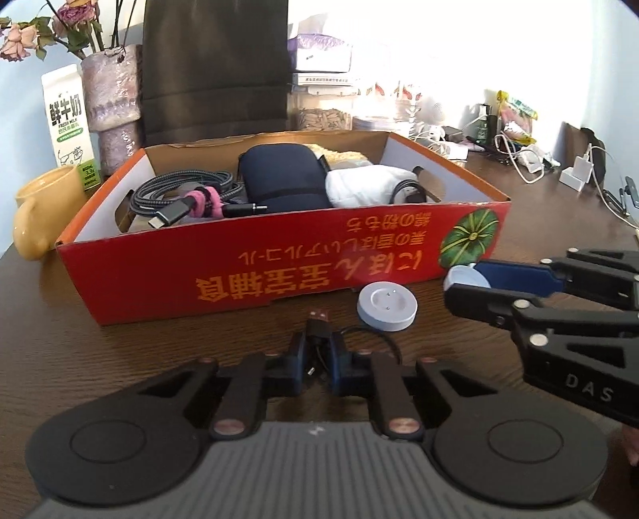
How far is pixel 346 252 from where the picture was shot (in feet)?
0.608

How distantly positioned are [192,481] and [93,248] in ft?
0.492

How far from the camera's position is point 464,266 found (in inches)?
6.54

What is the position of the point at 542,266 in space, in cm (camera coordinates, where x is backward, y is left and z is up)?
(-13.4, -12.8, 0.0)

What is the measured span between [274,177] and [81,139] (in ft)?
1.348

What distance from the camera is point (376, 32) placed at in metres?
0.502

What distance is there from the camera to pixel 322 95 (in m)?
0.464

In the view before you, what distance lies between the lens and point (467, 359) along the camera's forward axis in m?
0.167

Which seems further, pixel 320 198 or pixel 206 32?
pixel 206 32

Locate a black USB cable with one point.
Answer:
[318, 324]

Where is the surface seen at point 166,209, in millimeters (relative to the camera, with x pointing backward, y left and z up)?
(-156, 88, 33)

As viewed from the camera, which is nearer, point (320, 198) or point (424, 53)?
point (320, 198)

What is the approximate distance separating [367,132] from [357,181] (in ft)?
0.595

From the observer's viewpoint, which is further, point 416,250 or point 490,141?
point 490,141

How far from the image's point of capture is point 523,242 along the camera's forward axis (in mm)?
297

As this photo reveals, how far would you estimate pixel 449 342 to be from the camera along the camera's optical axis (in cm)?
17.9

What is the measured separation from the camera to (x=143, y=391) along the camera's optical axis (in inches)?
2.69

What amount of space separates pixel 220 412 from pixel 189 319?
139mm
